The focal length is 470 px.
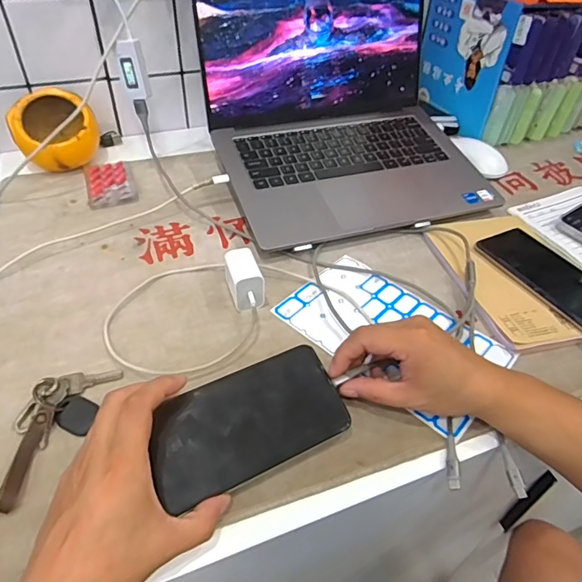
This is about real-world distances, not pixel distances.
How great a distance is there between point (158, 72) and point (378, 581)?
105.1cm

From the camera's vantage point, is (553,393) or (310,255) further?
(310,255)

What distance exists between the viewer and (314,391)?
1.189 ft

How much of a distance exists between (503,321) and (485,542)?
2.515ft

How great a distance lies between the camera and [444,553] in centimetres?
100.9

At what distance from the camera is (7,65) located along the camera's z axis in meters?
0.597

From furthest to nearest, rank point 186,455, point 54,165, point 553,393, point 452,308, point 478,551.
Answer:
point 478,551, point 54,165, point 452,308, point 553,393, point 186,455

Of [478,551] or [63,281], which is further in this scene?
[478,551]

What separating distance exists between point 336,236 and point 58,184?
0.360 meters

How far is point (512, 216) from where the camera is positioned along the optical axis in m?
0.590

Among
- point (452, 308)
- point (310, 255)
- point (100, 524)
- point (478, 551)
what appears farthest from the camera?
point (478, 551)

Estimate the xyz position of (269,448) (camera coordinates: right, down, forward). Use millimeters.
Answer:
(-15, 111, 336)

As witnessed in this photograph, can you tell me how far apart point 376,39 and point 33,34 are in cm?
44.1

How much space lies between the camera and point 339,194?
0.561 meters

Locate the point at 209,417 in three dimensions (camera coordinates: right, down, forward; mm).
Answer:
(-58, 90, 337)

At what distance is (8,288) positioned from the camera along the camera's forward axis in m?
0.464

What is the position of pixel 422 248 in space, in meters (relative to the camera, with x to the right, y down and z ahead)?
(0.149, -0.048, 0.537)

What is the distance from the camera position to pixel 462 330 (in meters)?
0.448

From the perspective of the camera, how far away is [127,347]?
416 mm

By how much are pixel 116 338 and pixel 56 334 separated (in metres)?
0.056

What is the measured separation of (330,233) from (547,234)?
26.7cm

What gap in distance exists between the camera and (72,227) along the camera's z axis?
537 mm

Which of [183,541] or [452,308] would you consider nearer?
[183,541]
